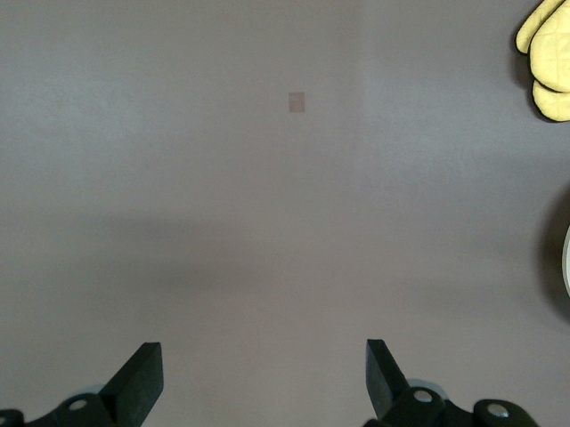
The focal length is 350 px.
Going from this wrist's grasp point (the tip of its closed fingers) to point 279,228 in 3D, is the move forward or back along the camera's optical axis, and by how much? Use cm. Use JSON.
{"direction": "forward", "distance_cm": 37.8}

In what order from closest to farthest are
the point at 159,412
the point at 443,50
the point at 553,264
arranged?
the point at 443,50 < the point at 553,264 < the point at 159,412

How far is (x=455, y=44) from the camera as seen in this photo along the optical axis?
1.644 feet

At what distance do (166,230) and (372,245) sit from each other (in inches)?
12.91

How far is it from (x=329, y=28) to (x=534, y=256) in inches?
18.72

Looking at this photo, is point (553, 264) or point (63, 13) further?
point (553, 264)

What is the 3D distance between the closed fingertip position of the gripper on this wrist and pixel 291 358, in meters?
0.445

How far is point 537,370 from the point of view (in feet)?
1.867

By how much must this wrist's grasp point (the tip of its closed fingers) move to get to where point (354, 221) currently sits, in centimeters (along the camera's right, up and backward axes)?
(11.4, 5.7, -37.5)

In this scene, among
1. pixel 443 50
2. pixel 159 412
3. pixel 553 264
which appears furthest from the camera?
pixel 159 412

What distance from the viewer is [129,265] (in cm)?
55.6

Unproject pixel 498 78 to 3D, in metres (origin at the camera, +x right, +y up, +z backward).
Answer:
(0.312, 0.206, -0.507)

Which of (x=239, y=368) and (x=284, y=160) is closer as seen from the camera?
(x=284, y=160)

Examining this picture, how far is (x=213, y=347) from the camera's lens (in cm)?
57.4

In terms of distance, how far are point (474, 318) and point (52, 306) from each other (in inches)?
27.41

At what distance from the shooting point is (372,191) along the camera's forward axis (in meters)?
0.533

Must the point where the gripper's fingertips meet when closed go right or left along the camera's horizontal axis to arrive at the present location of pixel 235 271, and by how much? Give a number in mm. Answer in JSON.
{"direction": "left", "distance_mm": 73}

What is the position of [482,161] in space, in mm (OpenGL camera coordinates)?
(297, 86, -524)

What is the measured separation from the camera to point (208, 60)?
510 mm

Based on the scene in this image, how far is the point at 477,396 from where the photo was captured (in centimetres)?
57.8

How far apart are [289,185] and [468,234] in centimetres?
29.0

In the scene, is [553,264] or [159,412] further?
[159,412]

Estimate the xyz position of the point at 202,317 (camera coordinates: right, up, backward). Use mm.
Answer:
(-140, -164, -566)

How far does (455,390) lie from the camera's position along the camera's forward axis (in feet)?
1.894

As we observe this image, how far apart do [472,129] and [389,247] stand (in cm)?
21.8

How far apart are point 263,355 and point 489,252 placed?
402 mm

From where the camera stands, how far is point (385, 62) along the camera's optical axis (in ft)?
1.661
